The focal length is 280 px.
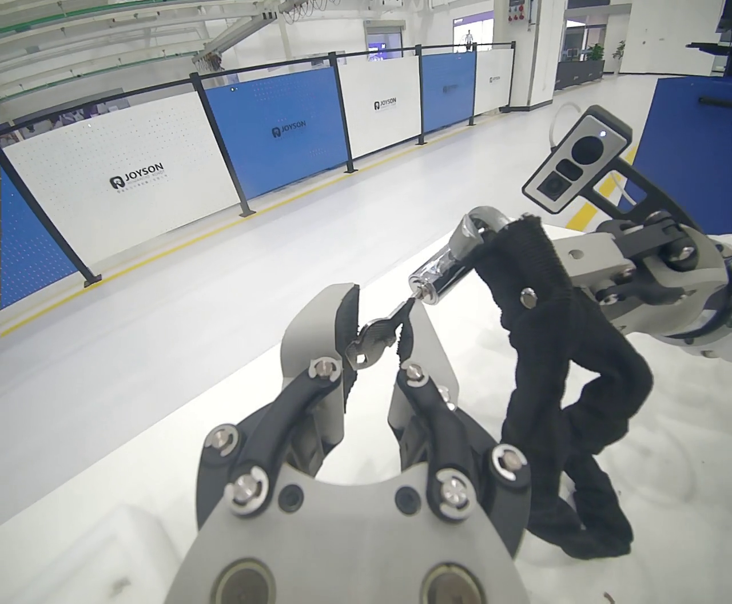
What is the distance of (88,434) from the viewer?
100.7cm

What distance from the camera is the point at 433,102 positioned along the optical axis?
3727mm

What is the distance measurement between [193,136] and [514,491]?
9.200 feet

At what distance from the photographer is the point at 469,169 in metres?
2.740

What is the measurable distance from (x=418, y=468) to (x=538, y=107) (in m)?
6.122

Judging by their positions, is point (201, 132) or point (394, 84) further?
point (394, 84)

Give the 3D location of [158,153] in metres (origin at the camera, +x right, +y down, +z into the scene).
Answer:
(-1.462, -1.169, 2.003)

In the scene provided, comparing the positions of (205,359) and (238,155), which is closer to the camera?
(205,359)

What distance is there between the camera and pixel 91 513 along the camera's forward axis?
9.40 inches

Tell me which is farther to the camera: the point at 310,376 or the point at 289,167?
the point at 289,167

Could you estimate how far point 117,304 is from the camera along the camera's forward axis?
5.585 feet

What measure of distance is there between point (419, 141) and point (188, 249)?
11.344 feet

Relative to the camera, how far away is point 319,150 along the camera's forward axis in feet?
9.630

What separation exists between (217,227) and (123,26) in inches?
90.86

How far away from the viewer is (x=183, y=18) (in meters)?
2.490

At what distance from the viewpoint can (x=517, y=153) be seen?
9.421 ft

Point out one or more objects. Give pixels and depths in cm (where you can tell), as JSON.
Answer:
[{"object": "keyhole", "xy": [419, 291]}, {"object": "key", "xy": [371, 342]}, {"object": "lock", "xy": [452, 264], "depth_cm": 11.0}]

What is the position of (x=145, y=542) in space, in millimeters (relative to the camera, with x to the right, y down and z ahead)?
(-152, 175, 186)
